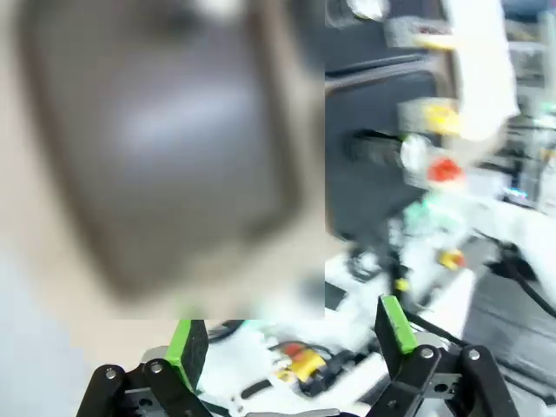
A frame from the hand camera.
The camera's distance to the surface at [337, 212] is greater than its distance to the surface at [299, 120] by nine centimetres.
From where the picture was taken, the surface at [333, 334] is about eighty-five centimetres away.
Looking through the camera, the surface at [248, 27] is about thirty-five centimetres away.
Looking through the camera, the surface at [237, 299] is about forty-six centimetres away.
Relative to the camera, the surface at [83, 12] sits at a depth of twenty-five centimetres.
